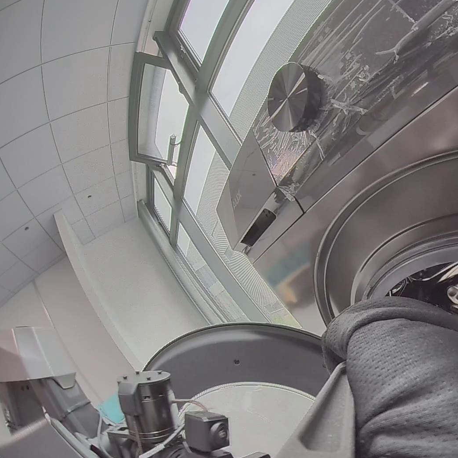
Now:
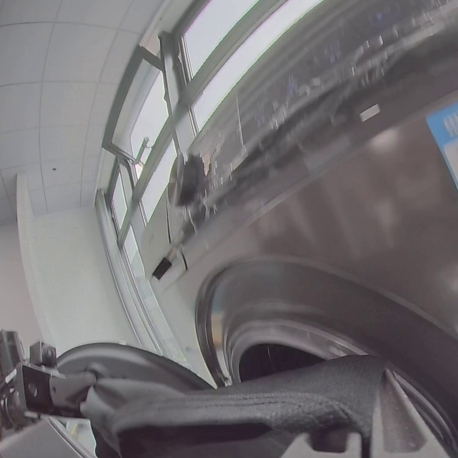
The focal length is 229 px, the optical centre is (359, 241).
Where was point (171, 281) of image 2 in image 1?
[275, 237]
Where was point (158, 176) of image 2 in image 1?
[195, 168]
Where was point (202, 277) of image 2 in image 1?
[327, 213]
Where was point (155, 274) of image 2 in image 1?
[246, 240]
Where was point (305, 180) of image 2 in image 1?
out of view
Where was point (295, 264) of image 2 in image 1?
out of view
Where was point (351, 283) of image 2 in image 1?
out of view
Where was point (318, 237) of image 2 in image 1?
out of view
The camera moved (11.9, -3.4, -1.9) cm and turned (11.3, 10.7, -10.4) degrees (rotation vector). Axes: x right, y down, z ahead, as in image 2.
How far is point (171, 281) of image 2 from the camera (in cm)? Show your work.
In image 1: (275, 237)
Lens distortion: too large to triangulate
Estimated depth ≈ 28.9 cm
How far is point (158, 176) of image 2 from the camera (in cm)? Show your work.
In image 1: (195, 168)
Lens distortion: too large to triangulate
Estimated depth ≈ 162.3 cm
